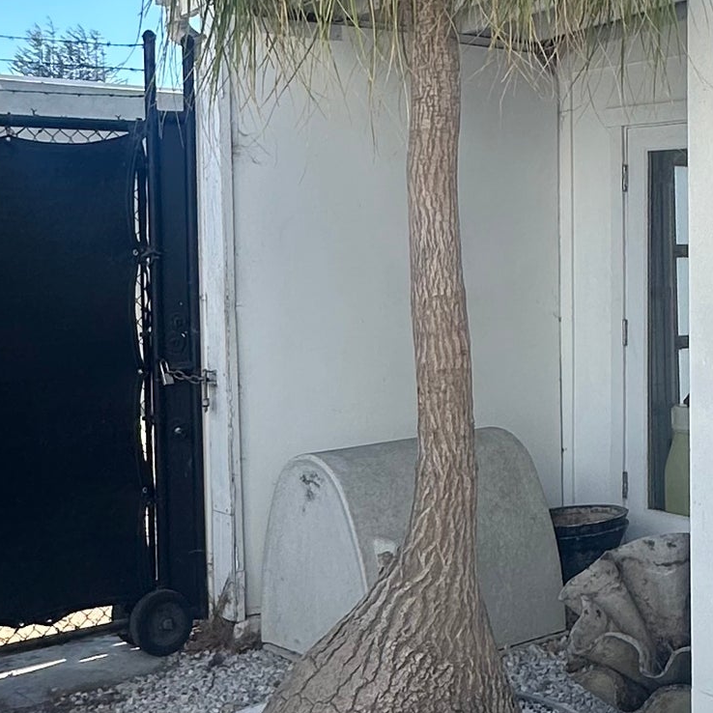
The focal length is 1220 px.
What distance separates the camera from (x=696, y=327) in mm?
2953

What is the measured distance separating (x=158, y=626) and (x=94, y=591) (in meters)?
0.28

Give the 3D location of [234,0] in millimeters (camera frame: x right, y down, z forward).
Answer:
(-263, -766, 2582)

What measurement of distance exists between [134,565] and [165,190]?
143 centimetres

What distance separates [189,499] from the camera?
4.76m

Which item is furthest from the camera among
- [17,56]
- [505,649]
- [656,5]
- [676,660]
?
[17,56]

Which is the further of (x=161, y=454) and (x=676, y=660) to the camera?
(x=161, y=454)

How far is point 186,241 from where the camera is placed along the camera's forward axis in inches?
186

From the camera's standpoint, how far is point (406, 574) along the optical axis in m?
2.65

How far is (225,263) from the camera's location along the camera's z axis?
4659mm

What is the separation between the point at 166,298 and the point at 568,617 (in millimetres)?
1942

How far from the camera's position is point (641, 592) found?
398cm

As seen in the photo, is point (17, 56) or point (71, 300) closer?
point (71, 300)

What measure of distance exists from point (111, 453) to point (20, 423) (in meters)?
0.37

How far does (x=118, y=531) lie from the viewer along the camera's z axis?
4609 millimetres

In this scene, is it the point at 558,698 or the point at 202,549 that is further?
the point at 202,549

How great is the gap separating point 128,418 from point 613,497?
207cm

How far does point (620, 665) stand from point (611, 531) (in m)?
1.06

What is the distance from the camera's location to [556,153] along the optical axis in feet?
17.6

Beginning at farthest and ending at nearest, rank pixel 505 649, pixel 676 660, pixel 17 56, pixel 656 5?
pixel 17 56 → pixel 505 649 → pixel 676 660 → pixel 656 5

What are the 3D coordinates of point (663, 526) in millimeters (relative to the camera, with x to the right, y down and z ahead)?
(1255, 689, 4979)

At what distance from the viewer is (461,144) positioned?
512cm

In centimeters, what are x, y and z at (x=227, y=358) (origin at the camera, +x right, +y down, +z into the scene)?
(-49, 1, 467)
